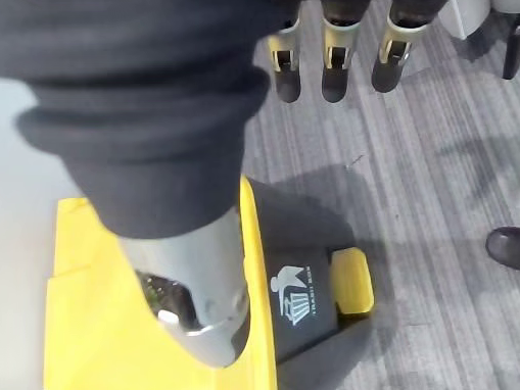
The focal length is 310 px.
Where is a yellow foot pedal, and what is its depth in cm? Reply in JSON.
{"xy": [349, 270], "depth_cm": 59.6}
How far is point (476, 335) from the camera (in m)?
0.501
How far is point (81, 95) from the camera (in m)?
0.047
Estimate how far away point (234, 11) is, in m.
0.048
